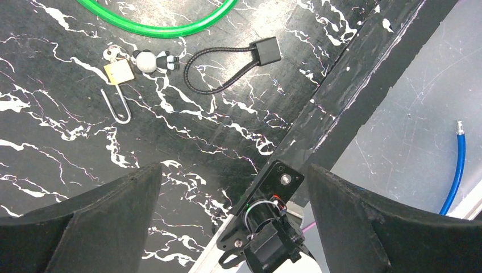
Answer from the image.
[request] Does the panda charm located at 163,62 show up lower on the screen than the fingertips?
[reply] no
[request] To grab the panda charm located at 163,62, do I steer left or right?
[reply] left
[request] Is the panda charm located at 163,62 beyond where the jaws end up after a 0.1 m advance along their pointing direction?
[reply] yes
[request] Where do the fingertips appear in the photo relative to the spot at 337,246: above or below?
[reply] above
